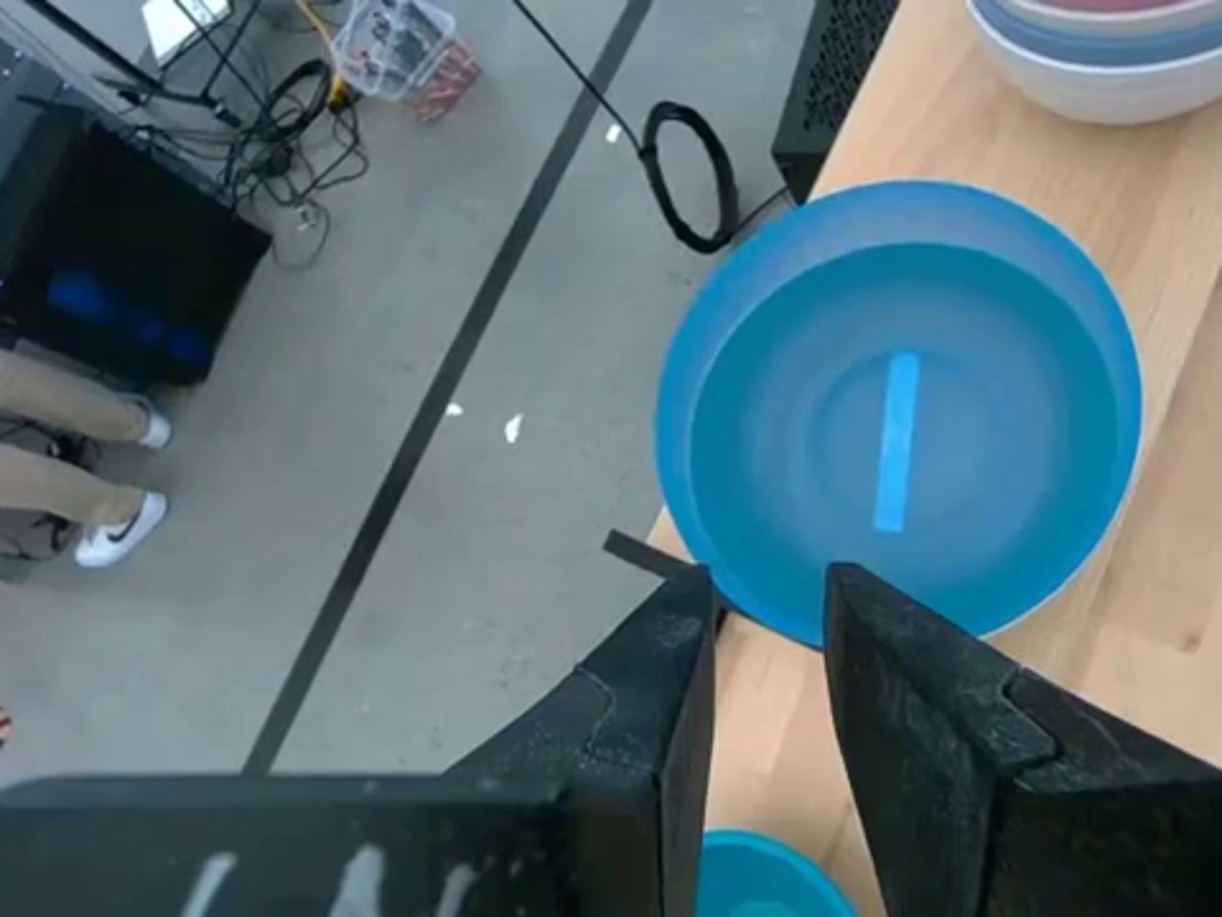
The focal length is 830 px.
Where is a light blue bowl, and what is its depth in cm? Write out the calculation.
Position in the image: (905, 436)
Edge pixels: (657, 429), (1139, 393)
Size in pixels = √((1139 - 657)² + (429 - 393)²) = 483 px
Real size ≈ 17.4 cm
Depth = focal length · real size / size in pixels = 830 · 17.4 / 483 = 29.9 cm
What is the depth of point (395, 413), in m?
1.863
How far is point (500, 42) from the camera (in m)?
2.111
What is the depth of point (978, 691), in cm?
7.0
